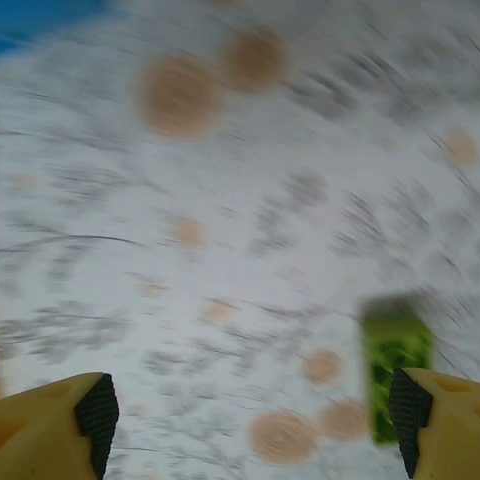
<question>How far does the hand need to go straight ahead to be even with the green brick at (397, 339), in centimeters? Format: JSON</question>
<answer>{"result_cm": 8.0}</answer>
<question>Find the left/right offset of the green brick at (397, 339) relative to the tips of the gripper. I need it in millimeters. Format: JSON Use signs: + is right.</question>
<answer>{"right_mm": 72}</answer>
